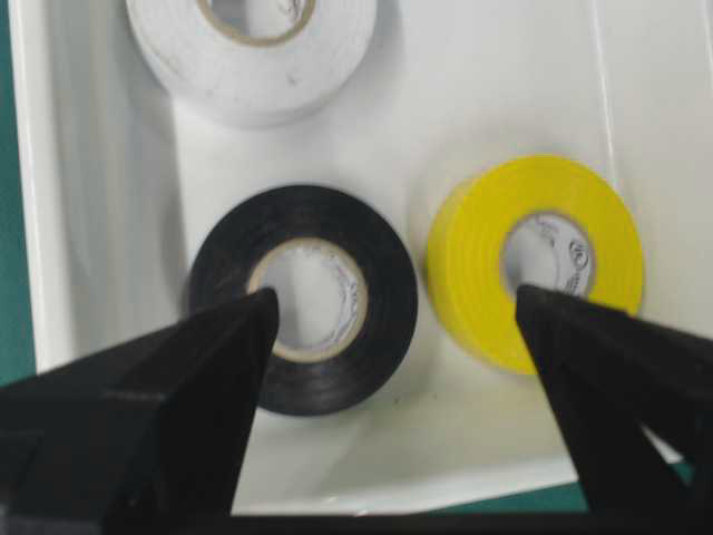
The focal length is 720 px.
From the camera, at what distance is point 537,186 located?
24.5 cm

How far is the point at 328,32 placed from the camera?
0.743 ft

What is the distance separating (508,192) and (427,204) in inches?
1.13

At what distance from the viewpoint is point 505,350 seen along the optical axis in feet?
0.78

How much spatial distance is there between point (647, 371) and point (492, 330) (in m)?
0.14

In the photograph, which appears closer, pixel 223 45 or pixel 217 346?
pixel 217 346

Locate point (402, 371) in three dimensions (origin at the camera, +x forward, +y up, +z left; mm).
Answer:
(247, -32, -17)

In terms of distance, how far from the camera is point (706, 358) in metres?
0.10

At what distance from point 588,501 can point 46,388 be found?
0.09m

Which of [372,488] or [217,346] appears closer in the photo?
[217,346]

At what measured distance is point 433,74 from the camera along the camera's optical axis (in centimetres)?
25.7

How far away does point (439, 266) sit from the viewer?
0.24 metres

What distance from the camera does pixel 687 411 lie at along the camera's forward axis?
0.09 m

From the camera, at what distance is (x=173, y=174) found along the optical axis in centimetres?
23.0

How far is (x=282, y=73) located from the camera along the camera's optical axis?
0.727ft

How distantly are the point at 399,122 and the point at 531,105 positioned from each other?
53 mm

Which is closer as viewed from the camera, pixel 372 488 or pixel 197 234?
pixel 372 488

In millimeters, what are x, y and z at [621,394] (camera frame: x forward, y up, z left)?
(108, -17, -40)

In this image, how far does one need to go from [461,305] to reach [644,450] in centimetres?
11.6

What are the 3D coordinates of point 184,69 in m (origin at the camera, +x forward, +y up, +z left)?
(0.215, 0.062, 0.050)

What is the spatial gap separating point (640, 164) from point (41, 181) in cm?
20.7

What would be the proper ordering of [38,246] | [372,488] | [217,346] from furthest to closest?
1. [372,488]
2. [38,246]
3. [217,346]

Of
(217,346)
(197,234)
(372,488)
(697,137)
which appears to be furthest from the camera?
(697,137)
